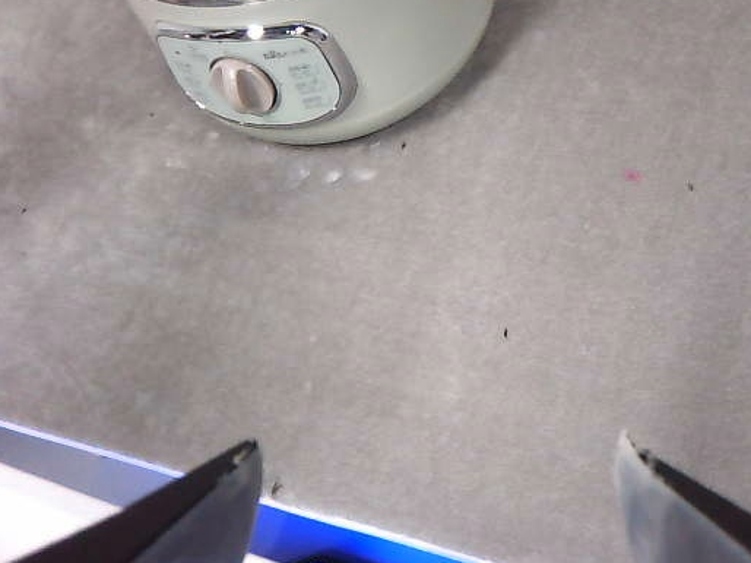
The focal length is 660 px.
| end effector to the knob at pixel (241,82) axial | 12.2 in |
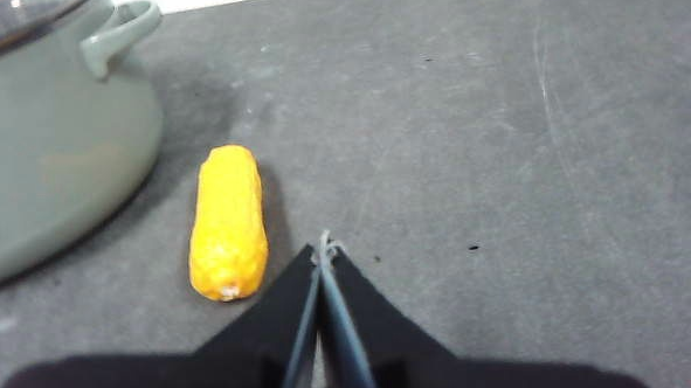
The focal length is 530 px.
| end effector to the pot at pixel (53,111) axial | 7.1 in |
